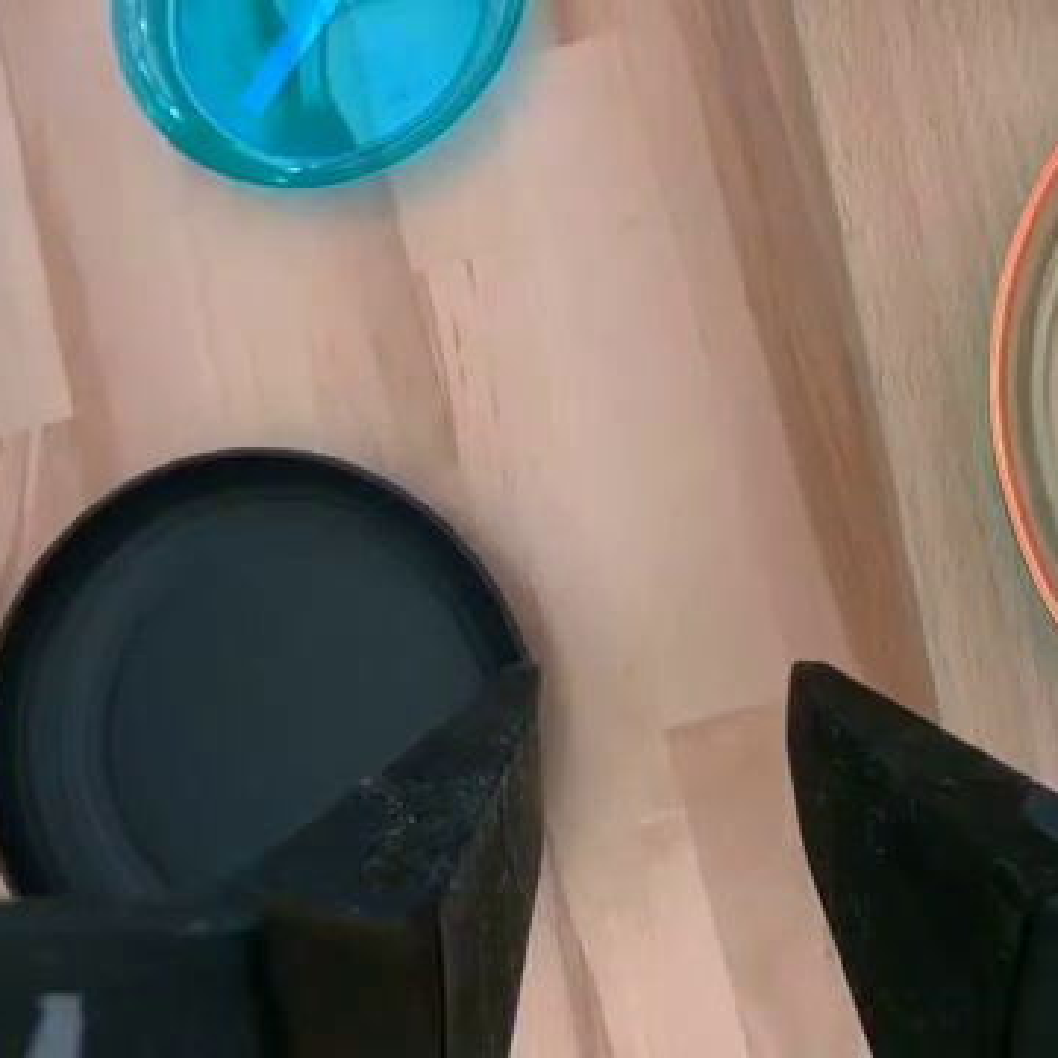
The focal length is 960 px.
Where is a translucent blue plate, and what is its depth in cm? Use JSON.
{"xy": [295, 89], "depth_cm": 34.7}
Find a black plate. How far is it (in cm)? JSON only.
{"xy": [257, 621], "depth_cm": 33.6}
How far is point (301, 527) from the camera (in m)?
0.34
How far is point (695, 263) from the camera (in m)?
0.33
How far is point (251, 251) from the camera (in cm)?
34.7
